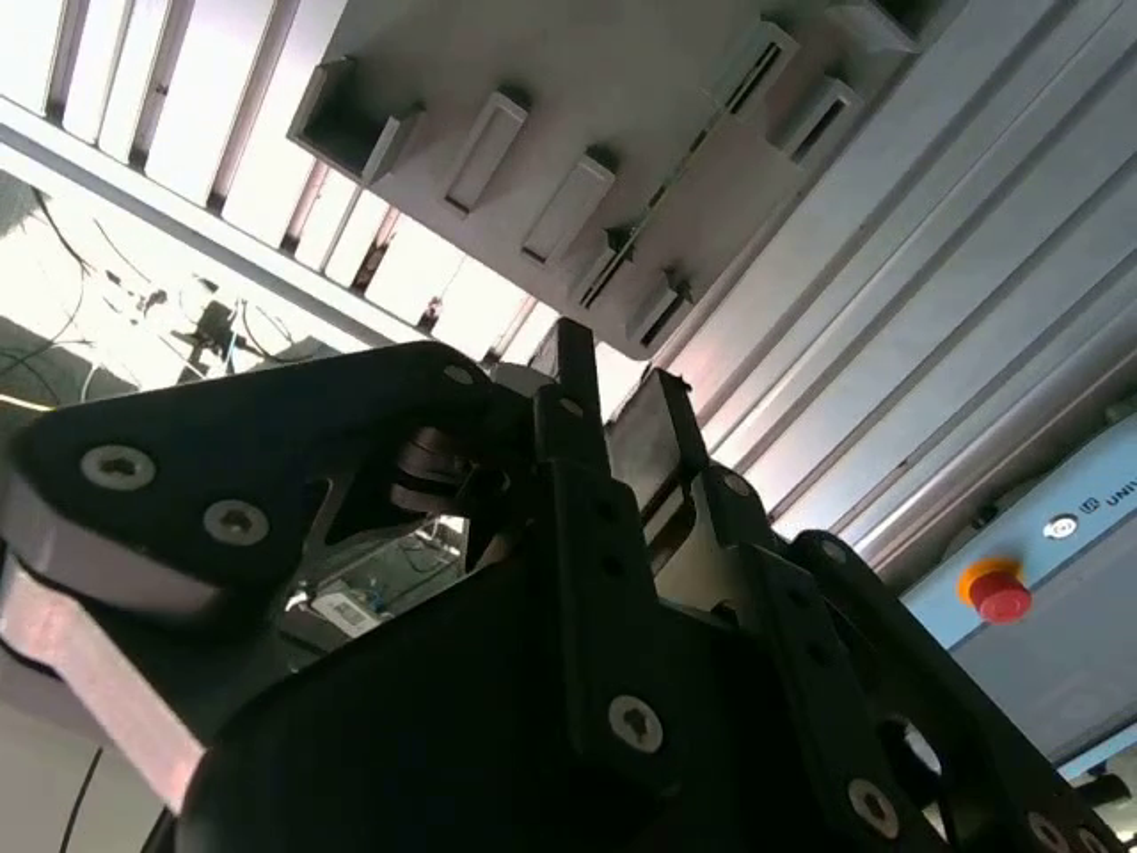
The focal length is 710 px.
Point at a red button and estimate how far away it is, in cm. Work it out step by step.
Pixel: (1001, 599)
Endpoints: (1001, 573), (1001, 622)
Span in pixels = 622 - 573 = 49 px
Real span ≈ 2.8 cm
Distance = focal length * real span / span in pixels = 710 * 2.8 / 49 = 40.6 cm
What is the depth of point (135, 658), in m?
0.066
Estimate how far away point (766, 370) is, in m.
0.387
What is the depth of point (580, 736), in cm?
6.2
